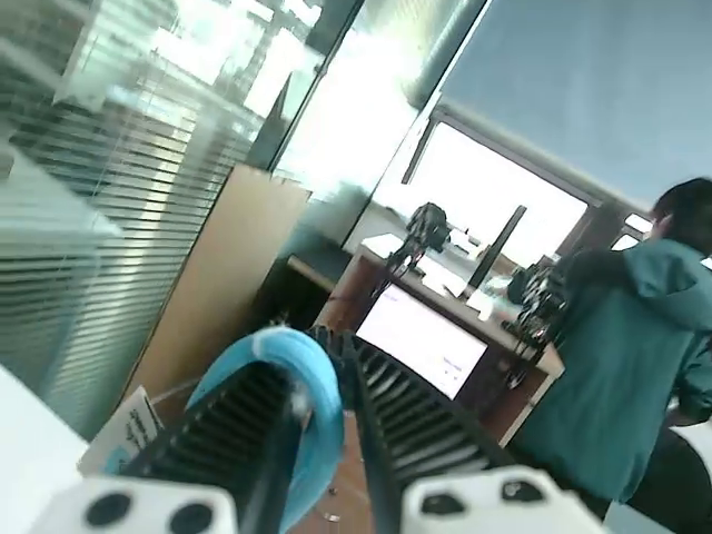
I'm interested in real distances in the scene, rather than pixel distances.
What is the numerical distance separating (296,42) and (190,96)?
0.902 ft

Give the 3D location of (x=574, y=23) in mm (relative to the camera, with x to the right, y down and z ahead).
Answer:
(698, -814, 1684)

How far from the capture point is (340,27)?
3.750 feet

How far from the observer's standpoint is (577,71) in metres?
1.705

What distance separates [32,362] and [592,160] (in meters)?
1.712

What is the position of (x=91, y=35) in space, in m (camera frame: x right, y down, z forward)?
(-0.378, -0.319, 0.690)

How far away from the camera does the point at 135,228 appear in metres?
0.980

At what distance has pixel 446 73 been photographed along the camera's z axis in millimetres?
1831

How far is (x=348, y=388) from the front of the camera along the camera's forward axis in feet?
0.400

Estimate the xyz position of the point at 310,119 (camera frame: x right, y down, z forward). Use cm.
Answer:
(-13.9, -36.9, 125.5)

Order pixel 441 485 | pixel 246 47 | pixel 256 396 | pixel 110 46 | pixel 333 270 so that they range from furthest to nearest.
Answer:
pixel 333 270 → pixel 246 47 → pixel 110 46 → pixel 256 396 → pixel 441 485

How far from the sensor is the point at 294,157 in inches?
50.81

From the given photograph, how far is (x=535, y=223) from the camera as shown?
194.9cm

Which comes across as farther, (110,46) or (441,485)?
(110,46)

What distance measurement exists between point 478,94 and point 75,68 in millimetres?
1424

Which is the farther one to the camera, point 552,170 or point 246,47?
point 552,170

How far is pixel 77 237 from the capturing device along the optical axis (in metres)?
0.889

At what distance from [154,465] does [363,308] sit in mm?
1240

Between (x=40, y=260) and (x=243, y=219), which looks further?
(x=243, y=219)

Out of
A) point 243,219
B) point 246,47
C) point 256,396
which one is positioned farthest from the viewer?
point 243,219

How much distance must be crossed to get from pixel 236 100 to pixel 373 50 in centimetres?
48.3

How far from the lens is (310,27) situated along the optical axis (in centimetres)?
105.4

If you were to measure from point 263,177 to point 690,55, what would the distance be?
142.9 cm
